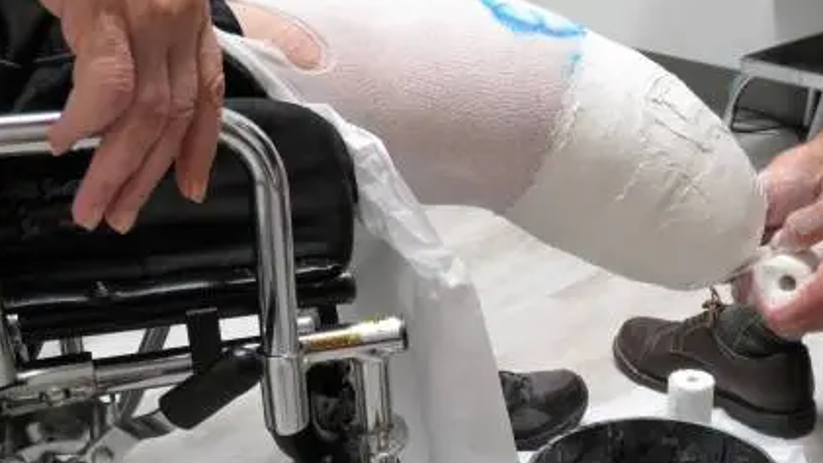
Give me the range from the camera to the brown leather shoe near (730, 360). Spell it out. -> two hundred forty-nine centimetres
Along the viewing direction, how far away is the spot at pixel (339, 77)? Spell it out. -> one hundred eighty-one centimetres
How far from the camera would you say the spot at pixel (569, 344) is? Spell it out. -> two hundred sixty-seven centimetres
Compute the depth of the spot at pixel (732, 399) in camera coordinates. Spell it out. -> two hundred forty-eight centimetres
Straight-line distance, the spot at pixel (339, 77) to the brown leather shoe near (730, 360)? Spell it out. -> eighty-seven centimetres
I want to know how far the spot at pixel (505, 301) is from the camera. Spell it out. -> two hundred seventy-eight centimetres
